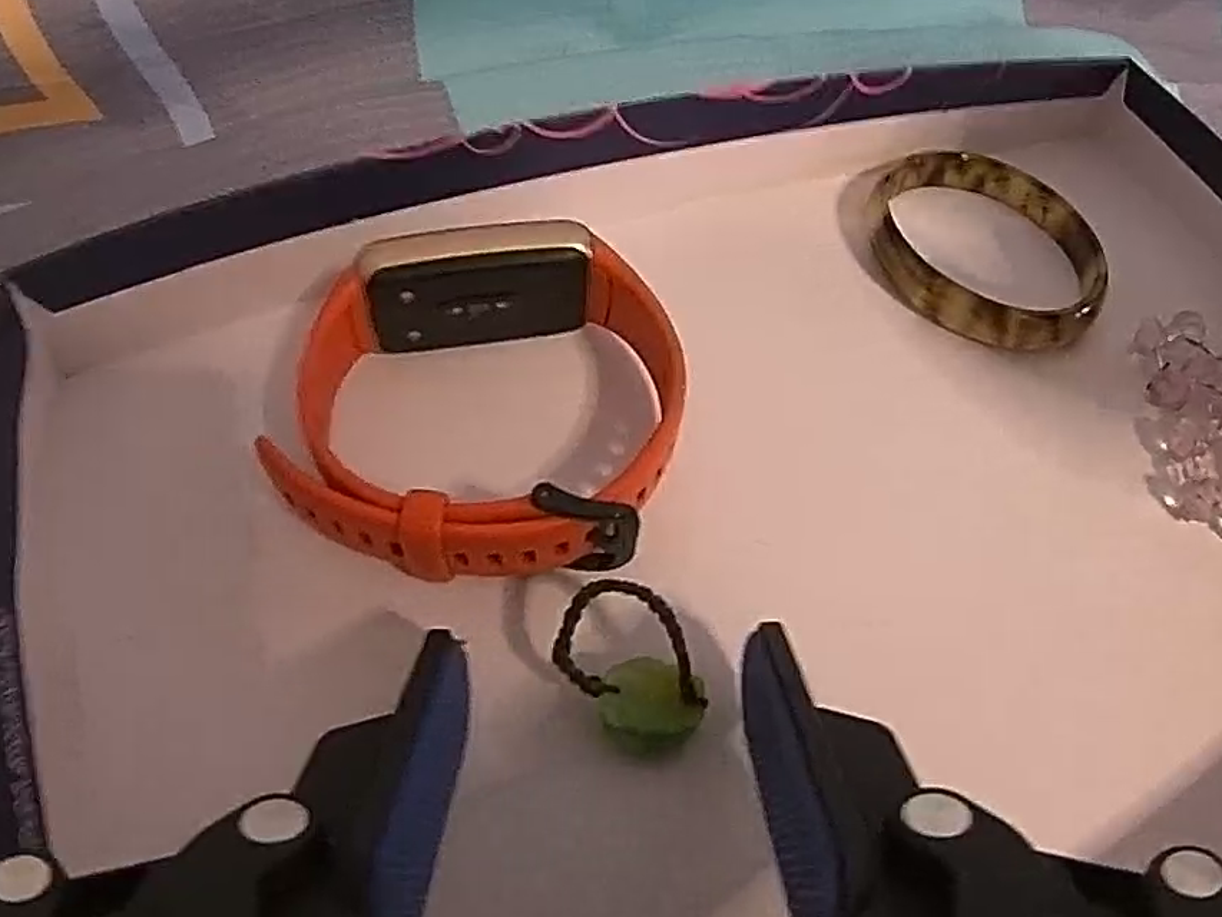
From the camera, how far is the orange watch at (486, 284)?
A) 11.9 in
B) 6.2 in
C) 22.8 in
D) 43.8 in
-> B
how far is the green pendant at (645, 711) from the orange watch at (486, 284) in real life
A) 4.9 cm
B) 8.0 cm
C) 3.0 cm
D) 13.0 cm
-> B
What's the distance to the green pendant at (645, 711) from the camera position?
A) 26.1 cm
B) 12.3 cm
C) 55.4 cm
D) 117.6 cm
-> B
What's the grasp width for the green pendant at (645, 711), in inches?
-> 0.5 in
